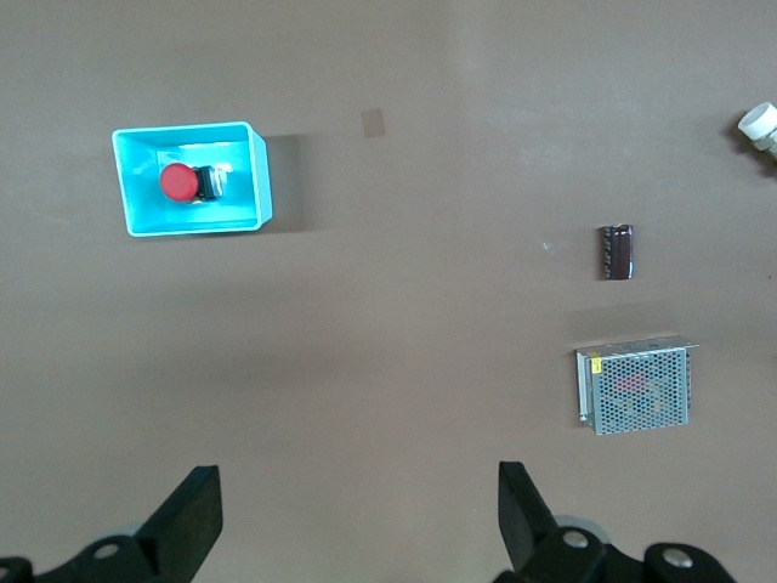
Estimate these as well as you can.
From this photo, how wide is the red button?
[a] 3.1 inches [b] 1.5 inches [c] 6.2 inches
b

